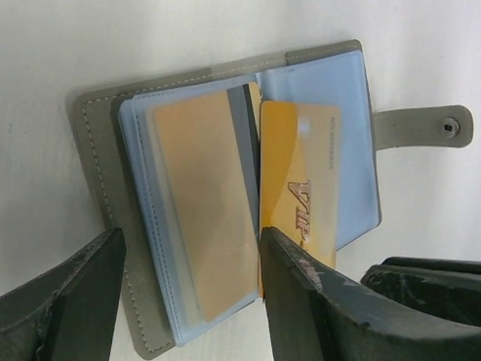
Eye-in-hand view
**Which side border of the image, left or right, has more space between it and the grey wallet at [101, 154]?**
right

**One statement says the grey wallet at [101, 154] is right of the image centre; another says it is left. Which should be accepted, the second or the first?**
the second

